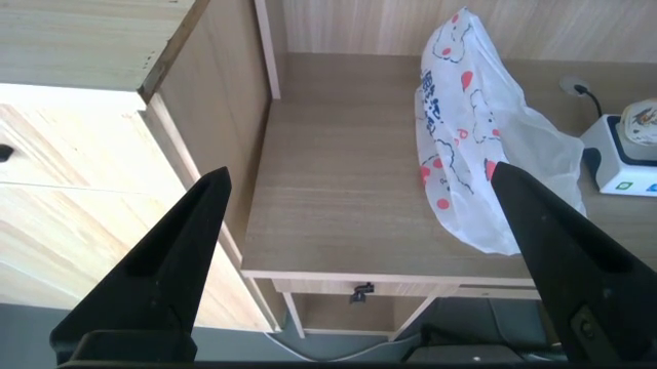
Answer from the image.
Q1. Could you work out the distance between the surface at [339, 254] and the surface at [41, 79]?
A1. 35.8 cm

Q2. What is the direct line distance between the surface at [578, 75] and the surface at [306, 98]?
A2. 55.3 cm

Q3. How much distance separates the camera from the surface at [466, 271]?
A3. 45.8 cm

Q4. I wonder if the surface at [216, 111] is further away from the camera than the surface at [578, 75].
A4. nope

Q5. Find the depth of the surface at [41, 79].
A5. 27.3 cm

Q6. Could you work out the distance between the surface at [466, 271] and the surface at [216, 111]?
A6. 38.1 cm

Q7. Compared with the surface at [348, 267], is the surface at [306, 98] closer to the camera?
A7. nope

